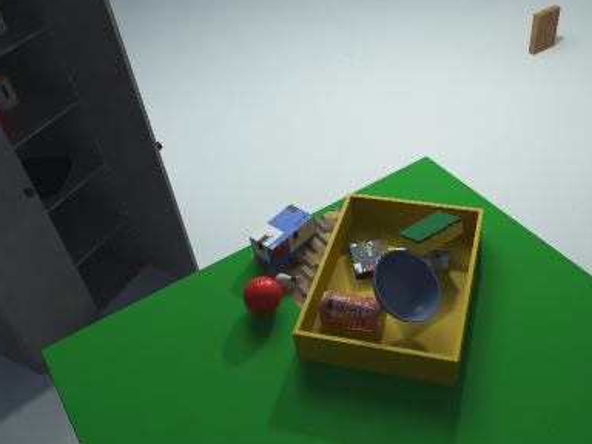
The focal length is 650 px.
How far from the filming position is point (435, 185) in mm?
1543

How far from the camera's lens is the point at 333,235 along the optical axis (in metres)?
1.352

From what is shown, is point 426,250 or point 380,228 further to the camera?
point 380,228

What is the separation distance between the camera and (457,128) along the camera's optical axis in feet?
9.392

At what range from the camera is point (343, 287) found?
1337 millimetres

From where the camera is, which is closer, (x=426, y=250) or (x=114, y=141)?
(x=426, y=250)

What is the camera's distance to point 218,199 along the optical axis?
2696mm

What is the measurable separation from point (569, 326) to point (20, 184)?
148.1 centimetres

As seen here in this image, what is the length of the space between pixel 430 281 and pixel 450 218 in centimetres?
16.2

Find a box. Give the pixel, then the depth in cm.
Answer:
(282, 236), 138.8 cm

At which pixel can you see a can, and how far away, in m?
(352, 312), 1.211 m

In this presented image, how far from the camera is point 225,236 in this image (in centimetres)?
252.4

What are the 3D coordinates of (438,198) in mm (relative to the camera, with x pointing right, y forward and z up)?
(339, 1509, 56)

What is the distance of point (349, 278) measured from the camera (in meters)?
1.353

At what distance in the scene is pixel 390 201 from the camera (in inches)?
55.51

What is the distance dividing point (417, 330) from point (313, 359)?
0.207 meters

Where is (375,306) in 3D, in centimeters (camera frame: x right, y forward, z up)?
(15.1, 120.5, -15.8)

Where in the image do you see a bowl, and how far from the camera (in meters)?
(406, 287), 1.245 meters

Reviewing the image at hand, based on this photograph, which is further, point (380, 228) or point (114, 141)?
point (114, 141)

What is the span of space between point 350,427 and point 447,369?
7.74 inches
